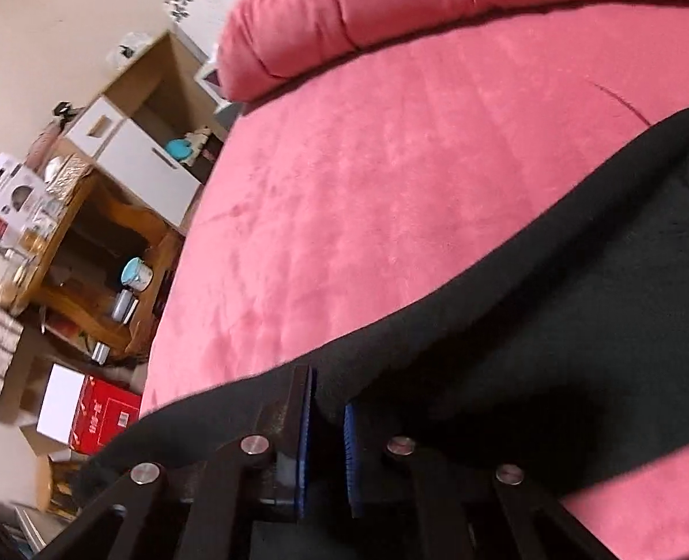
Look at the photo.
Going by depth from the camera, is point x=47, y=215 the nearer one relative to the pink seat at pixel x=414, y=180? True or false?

false

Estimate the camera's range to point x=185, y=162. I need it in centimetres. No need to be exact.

152 cm

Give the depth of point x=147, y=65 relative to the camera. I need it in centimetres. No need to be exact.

139 cm

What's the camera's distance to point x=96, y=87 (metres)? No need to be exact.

1.44 m

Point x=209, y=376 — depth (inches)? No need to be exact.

11 in

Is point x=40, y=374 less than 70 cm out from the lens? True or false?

false

